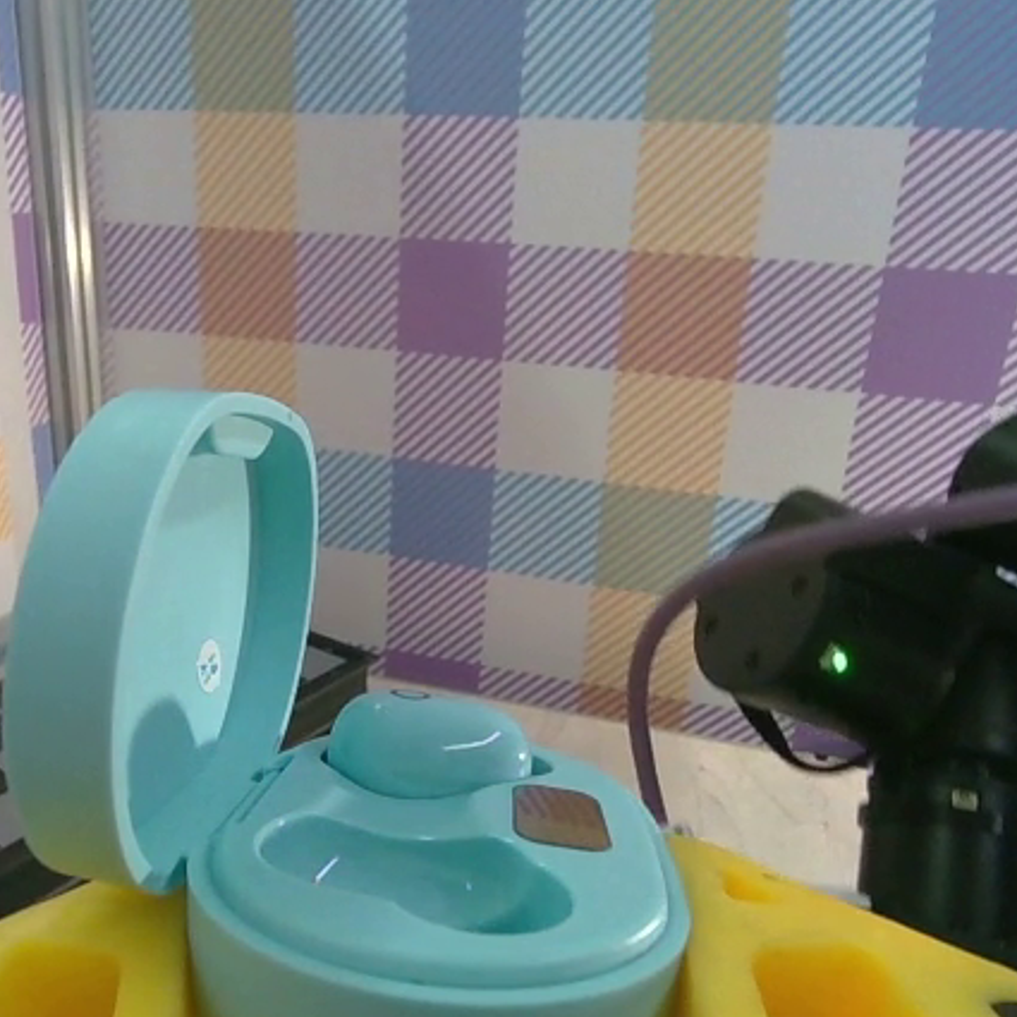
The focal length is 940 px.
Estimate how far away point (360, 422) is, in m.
0.790
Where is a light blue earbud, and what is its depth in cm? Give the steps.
Location: (405, 743)
Opposite edges: (329, 745), (527, 745)
Span in the image = 527 - 329 = 198 px
Physical span ~ 2.0 cm
Depth = focal length * physical span / span in the image = 940 * 2.0 / 198 = 9.5 cm
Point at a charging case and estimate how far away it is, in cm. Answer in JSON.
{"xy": [463, 955], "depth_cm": 6.6}
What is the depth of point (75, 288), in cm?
79.6
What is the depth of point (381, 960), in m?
0.065
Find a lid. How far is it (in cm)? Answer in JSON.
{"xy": [123, 597], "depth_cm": 7.1}
